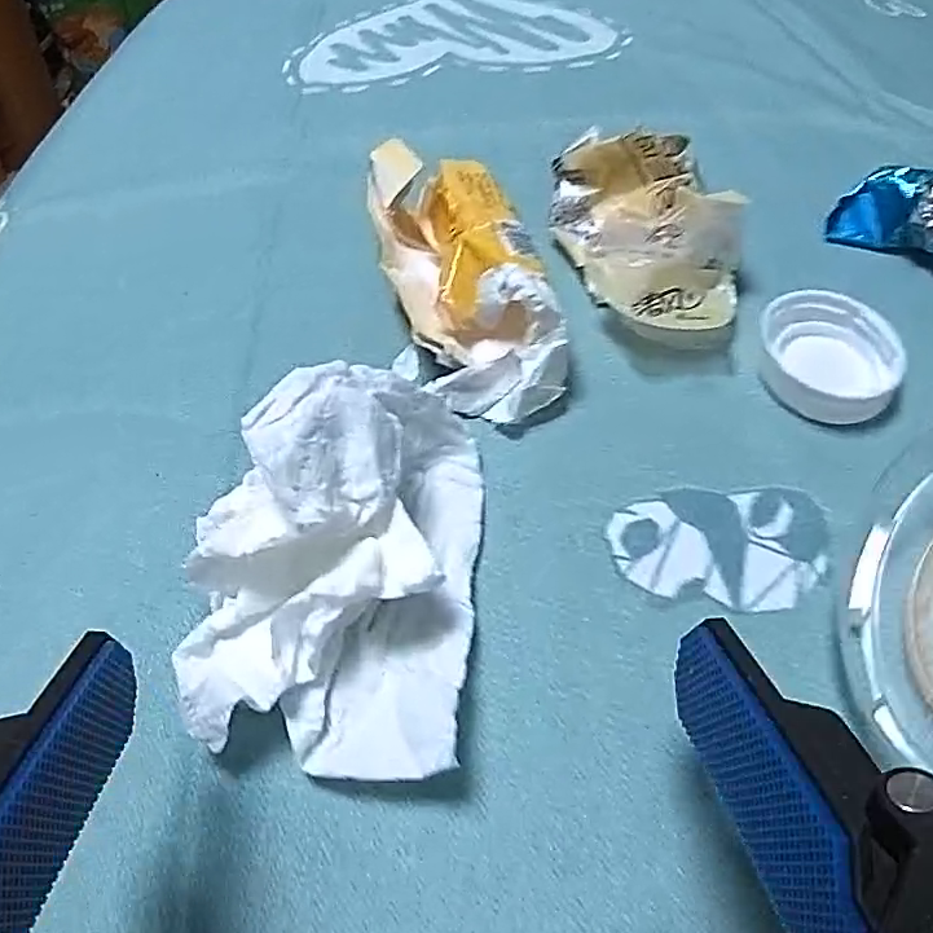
> Exchanging the white round bottle cap at (832, 361) with the white tissue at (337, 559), does the white tissue travel toward the image's right or left side?
A. right B. left
A.
> Would a hand coming straight in from the right edge of the frame pass the white round bottle cap at (832, 361)'s horizontal position before reaching the white tissue's?
A. yes B. no
A.
